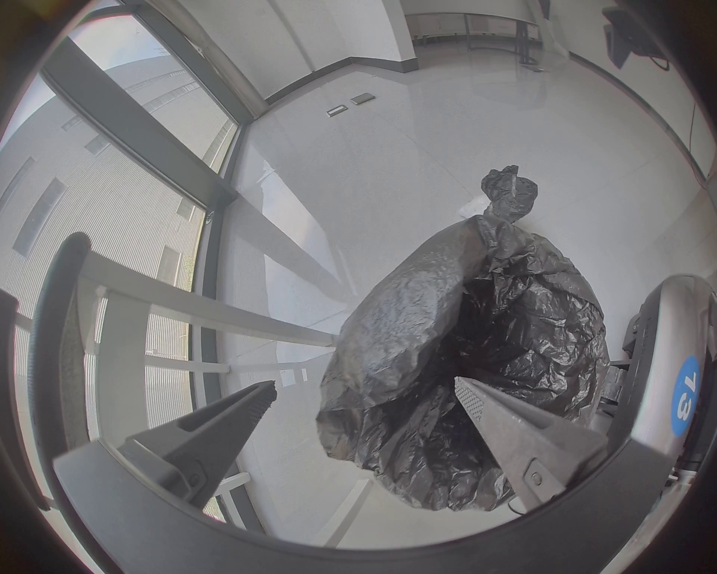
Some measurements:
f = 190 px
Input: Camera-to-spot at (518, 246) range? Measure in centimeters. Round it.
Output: about 14 cm
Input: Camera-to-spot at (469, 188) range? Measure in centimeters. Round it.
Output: about 44 cm
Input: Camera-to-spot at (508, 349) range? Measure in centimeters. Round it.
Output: about 20 cm
